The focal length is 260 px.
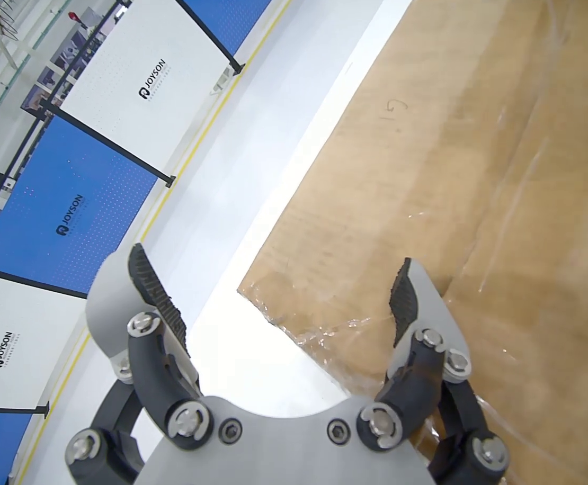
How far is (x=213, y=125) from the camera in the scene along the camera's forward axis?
2.533m

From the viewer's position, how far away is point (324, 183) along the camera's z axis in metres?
0.180

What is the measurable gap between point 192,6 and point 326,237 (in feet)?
10.846

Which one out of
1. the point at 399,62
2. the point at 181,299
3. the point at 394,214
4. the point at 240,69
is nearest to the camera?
the point at 394,214

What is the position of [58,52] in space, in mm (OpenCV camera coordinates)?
(-3699, -3014, 3609)

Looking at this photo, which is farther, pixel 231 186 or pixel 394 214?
pixel 231 186

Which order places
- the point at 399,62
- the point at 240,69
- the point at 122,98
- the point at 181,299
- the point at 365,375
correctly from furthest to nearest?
the point at 240,69
the point at 122,98
the point at 181,299
the point at 399,62
the point at 365,375

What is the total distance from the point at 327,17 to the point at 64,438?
4.232 metres

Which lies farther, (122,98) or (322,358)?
(122,98)

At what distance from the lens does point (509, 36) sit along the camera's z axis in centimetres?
15.3

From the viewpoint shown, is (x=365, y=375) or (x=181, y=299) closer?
(x=365, y=375)

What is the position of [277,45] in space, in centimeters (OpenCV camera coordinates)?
(-15.6, -191.6, 247.8)

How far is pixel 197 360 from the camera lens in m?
0.399

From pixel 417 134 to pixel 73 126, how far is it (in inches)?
111.70

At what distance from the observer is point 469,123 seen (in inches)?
5.76

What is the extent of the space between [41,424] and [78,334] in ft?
3.413

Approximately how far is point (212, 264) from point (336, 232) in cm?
159.9

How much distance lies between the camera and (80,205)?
2.173 metres

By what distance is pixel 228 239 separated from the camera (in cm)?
165.3

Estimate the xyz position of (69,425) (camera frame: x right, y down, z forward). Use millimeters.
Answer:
(-1938, 1572, 1890)

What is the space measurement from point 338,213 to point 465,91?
105mm

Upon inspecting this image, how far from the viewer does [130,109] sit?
2.253 m

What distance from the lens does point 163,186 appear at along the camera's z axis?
2583mm
